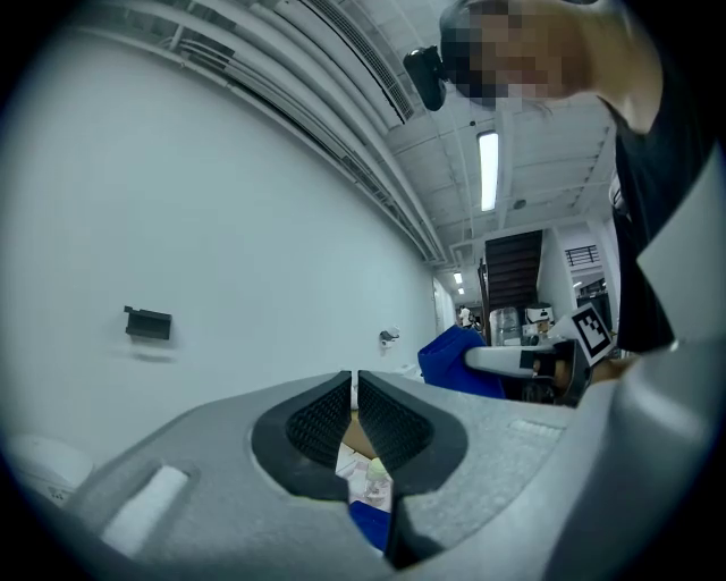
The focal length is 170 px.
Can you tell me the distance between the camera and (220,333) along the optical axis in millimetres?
626

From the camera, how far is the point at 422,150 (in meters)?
1.534

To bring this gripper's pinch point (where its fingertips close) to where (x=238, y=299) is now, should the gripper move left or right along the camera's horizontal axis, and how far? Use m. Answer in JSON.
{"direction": "left", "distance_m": 0.565}

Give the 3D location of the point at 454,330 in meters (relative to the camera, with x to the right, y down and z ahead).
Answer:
(0.121, 0.053, 0.193)

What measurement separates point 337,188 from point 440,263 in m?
3.111

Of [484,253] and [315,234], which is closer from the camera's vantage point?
[315,234]

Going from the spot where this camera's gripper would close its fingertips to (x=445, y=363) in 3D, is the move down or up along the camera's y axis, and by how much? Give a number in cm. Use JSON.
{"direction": "down", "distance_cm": 3.1}

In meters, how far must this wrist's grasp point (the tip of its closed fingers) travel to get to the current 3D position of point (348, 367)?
1.274

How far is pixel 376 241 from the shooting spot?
6.489ft

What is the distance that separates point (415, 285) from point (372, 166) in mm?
2146

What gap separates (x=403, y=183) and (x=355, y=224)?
689 mm

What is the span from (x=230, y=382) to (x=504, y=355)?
92.9 centimetres

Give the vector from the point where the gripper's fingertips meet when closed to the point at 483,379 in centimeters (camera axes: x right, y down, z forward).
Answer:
(13.6, 5.0, 4.5)

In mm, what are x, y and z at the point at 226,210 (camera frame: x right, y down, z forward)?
(-662, -394, 705)

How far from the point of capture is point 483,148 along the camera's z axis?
1.075 metres

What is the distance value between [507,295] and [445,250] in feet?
6.997

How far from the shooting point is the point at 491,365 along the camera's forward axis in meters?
0.142

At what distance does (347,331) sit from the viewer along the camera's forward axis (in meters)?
1.314

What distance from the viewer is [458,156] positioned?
1.526m

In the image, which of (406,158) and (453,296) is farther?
(453,296)

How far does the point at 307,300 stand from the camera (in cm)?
105.8

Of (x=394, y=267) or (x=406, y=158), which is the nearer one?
(x=406, y=158)

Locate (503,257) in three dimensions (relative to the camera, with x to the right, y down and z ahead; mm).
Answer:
(3225, -685, 3091)

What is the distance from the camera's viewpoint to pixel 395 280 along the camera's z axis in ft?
7.410

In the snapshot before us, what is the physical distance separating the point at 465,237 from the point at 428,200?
1.364 m

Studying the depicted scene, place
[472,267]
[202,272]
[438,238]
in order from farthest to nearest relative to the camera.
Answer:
[472,267]
[438,238]
[202,272]

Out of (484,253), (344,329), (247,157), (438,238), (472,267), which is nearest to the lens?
(247,157)
